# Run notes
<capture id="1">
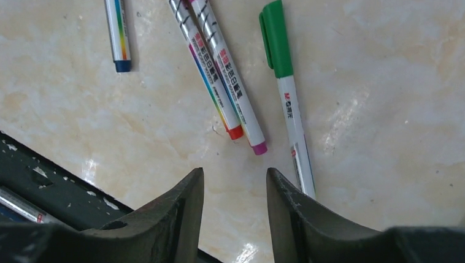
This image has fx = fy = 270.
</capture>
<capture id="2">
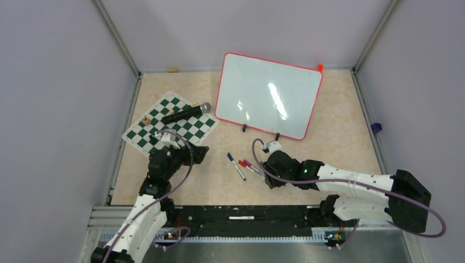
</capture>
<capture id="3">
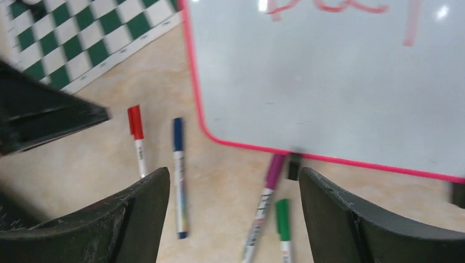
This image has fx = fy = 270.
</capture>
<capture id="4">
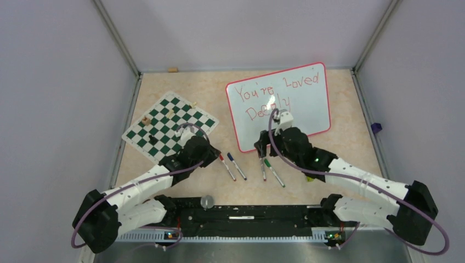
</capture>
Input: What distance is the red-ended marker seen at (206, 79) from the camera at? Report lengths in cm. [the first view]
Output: 16.5 cm.
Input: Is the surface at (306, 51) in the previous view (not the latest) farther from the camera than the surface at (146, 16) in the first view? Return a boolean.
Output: True
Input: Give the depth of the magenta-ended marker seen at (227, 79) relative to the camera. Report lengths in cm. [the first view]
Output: 16.2 cm.
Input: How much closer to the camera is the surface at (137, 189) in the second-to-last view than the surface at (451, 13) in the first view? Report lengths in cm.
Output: 3.8 cm.
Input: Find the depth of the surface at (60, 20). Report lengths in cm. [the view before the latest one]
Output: 43.9 cm.
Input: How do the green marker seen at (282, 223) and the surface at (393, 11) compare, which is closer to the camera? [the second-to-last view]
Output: The surface at (393, 11).
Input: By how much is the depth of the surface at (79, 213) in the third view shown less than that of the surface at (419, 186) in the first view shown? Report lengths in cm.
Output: 8.4 cm.
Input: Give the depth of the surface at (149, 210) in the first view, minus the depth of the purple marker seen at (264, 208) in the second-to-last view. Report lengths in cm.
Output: -19.2 cm.
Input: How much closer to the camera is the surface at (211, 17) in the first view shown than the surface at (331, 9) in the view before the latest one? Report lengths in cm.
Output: 2.7 cm.
